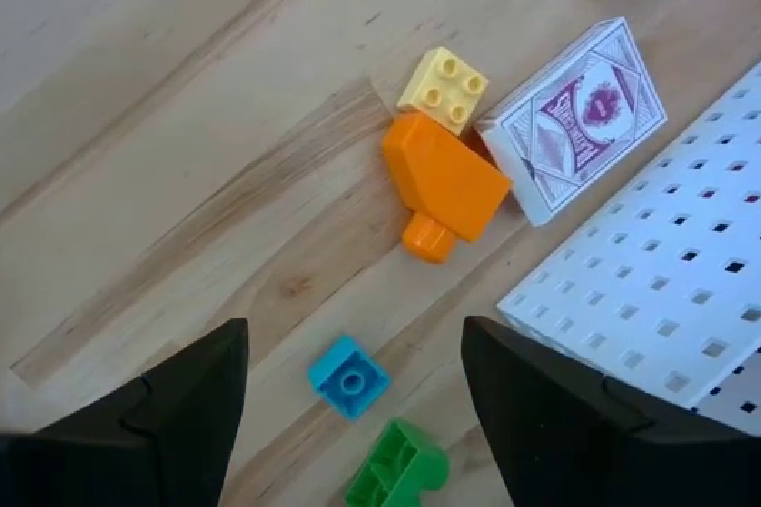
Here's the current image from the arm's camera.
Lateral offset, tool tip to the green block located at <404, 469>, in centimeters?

Right: 3.9 cm.

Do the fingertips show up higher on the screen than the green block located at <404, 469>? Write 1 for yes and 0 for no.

1.

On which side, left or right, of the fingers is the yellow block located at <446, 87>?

Right.

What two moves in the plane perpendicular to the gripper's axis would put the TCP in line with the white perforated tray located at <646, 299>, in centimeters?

Right: 14.1 cm, down: 3.7 cm.

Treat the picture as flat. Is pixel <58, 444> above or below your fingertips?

Below.

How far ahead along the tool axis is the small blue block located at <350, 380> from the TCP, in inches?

4.7 in.

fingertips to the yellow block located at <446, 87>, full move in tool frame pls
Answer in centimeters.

Right: 5.3 cm, up: 5.5 cm, forward: 14.6 cm.

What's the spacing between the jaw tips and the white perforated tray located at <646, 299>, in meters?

0.175 m.

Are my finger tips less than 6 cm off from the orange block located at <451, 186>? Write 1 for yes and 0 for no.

0

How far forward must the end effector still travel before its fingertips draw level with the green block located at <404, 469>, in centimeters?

10.9 cm.

